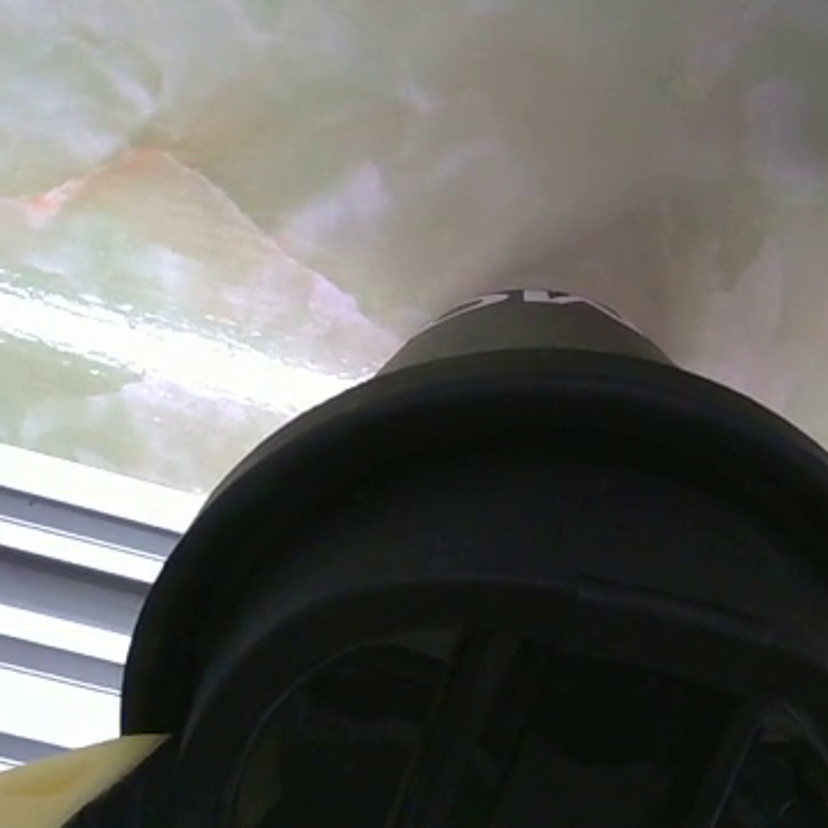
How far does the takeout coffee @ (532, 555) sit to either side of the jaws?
0.2cm left
